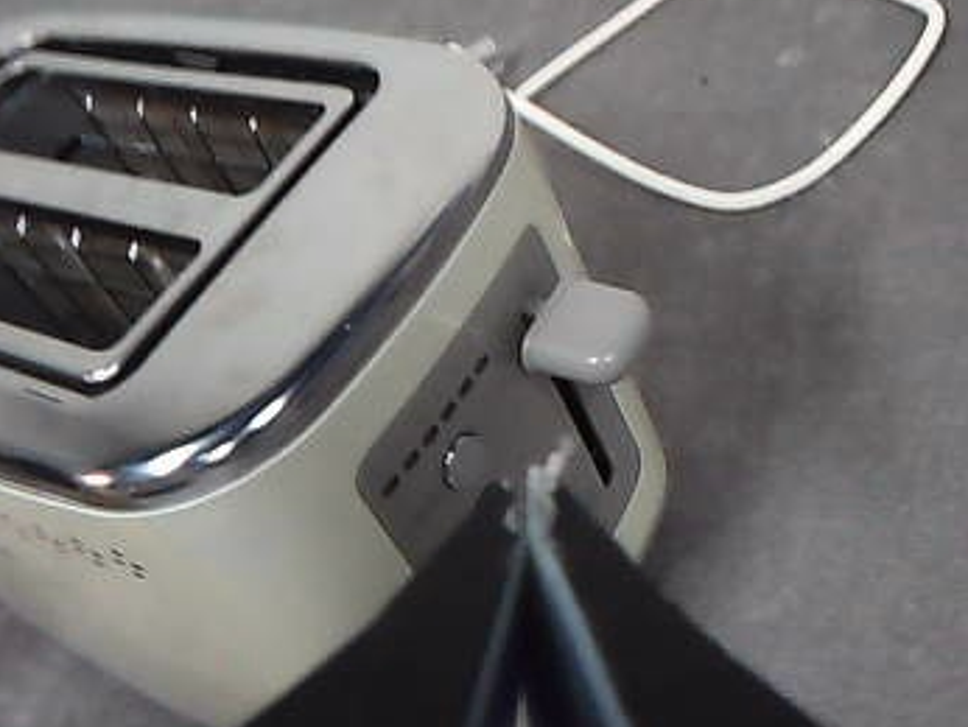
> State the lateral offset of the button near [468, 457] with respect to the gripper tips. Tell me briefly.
Just about 2.0 centimeters left.
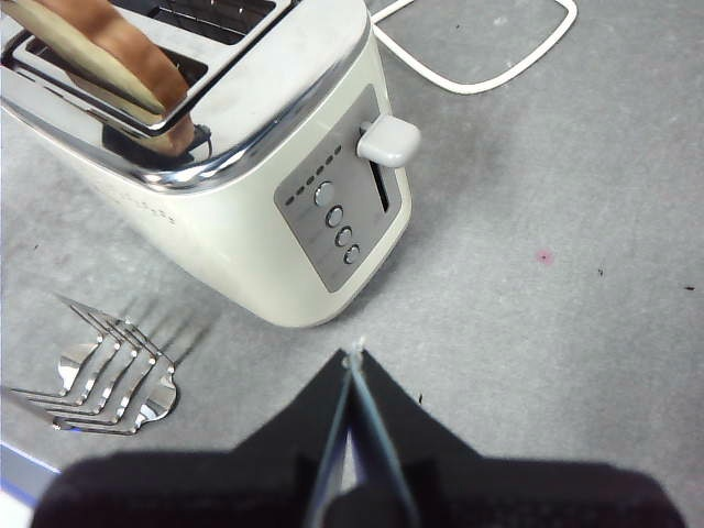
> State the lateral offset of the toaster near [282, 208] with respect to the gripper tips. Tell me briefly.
Just about 3.9 centimeters left.
